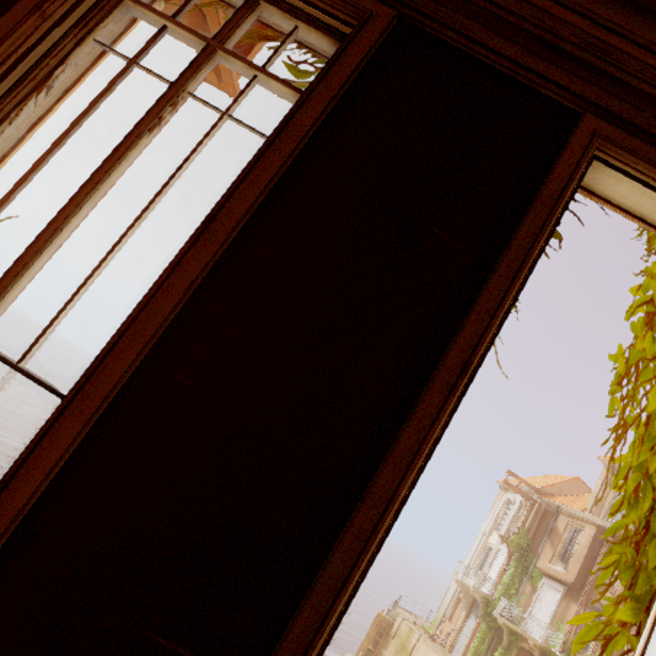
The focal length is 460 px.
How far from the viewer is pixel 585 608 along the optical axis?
24.4 m

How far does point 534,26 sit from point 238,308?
1.75 m

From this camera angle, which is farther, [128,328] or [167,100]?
[167,100]

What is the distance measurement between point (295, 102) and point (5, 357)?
1569mm

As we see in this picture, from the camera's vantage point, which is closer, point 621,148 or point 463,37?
point 621,148

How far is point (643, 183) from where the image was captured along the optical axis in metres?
1.97

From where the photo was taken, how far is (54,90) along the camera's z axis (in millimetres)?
2275

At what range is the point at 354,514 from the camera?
1.46m

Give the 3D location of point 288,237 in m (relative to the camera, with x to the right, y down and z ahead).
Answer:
(-0.15, -0.34, 1.87)

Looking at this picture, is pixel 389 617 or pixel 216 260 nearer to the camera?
pixel 216 260

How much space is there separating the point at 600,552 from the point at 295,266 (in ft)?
105

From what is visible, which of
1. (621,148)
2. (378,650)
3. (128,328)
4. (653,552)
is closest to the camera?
(128,328)

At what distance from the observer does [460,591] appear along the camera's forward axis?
32.8 meters

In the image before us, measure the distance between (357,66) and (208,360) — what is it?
4.58ft

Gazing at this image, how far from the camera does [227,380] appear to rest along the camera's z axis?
65.7 inches

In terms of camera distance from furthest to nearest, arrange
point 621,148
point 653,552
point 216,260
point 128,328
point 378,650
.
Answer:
point 378,650
point 653,552
point 621,148
point 216,260
point 128,328

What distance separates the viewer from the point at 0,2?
7.36ft

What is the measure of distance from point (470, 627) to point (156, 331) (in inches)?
1420

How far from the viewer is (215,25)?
13.4ft

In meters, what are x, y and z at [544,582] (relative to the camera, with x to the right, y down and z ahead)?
(13.76, 16.17, 26.87)

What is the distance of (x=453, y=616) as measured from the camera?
3193cm

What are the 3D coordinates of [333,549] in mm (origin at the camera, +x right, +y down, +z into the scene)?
(17, 728, 1446)

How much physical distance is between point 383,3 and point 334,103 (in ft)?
1.76
